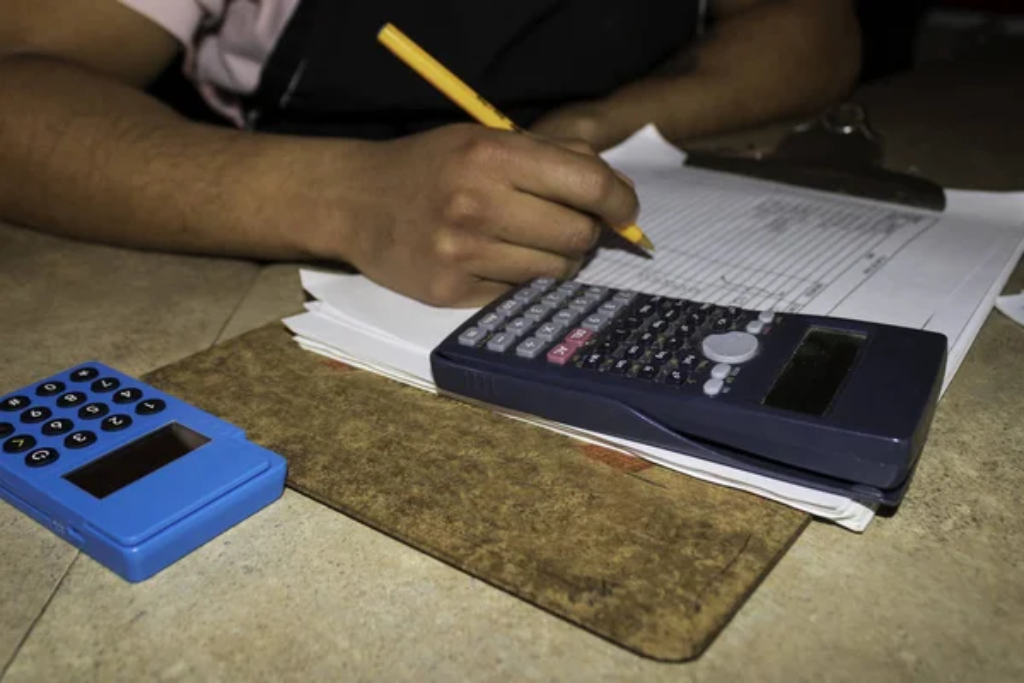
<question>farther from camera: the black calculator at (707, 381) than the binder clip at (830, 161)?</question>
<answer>no</answer>
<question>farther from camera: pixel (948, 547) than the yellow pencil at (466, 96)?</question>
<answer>no</answer>
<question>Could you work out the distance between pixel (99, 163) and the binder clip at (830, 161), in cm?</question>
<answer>~31.4 cm</answer>
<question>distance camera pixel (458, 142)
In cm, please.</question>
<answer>~52.4 cm</answer>
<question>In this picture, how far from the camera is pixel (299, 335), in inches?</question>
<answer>~20.1 in</answer>
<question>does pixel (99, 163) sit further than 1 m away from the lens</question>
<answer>no</answer>
